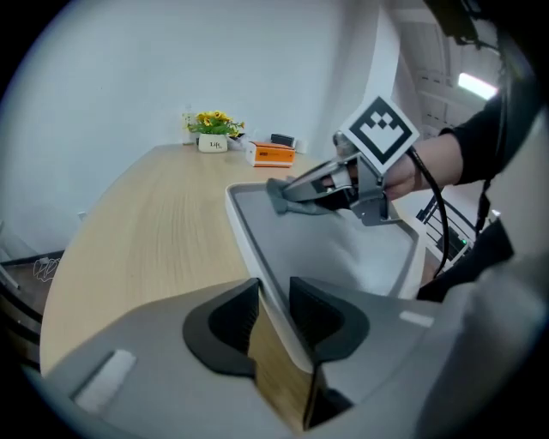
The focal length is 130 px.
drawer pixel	no drawer in view
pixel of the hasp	not in view
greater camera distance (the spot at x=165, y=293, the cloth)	the cloth
